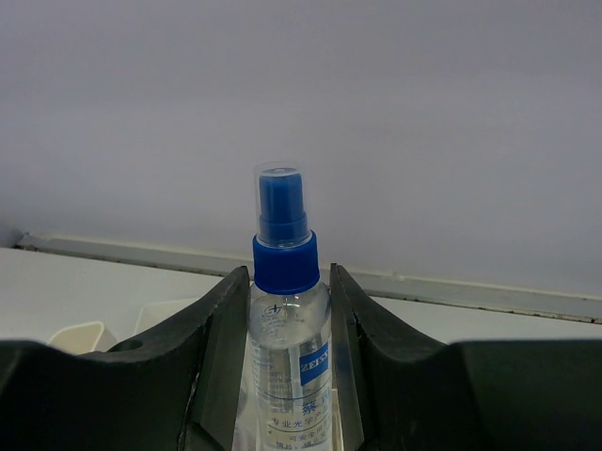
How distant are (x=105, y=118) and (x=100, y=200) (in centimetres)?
14.6

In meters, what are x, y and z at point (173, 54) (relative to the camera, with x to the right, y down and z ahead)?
(-0.106, -0.144, 0.304)

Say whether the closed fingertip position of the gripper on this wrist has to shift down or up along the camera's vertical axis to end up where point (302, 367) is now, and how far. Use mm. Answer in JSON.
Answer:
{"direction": "down", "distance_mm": 32}

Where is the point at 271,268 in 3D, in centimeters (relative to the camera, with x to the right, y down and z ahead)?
(-1.1, 1.4, 12.7)

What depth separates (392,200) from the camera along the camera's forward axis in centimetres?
35.9

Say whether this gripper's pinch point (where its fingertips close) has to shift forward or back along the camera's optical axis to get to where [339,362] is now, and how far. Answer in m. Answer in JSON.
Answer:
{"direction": "back", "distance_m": 0.038}

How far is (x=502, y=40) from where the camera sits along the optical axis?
0.238 m

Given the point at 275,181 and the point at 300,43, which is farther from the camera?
the point at 300,43

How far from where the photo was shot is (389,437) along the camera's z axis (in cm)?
5.9

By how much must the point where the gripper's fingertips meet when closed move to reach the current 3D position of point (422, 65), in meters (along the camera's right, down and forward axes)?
(0.090, -0.135, 0.112)

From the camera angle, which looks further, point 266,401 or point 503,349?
point 266,401

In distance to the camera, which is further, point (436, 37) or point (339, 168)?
point (339, 168)

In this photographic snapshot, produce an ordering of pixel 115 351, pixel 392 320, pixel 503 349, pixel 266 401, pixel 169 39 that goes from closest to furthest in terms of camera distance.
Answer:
pixel 503 349 → pixel 115 351 → pixel 392 320 → pixel 266 401 → pixel 169 39

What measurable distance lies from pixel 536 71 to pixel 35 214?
0.643 meters

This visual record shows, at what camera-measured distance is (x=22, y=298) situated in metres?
0.493

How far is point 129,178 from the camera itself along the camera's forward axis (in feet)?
1.422

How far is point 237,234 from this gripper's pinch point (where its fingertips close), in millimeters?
318

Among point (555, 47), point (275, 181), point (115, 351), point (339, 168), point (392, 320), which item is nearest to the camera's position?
point (115, 351)

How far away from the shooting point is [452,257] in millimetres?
392

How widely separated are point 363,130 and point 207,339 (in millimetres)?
264

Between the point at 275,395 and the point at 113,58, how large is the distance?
1.046 ft

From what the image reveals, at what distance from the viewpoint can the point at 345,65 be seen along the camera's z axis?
0.905 feet

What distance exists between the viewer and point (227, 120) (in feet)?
1.114

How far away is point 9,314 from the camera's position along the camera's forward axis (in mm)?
477

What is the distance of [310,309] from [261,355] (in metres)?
0.025

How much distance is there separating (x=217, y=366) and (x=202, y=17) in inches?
10.73

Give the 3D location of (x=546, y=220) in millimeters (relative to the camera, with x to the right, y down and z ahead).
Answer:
(218, -7, 331)
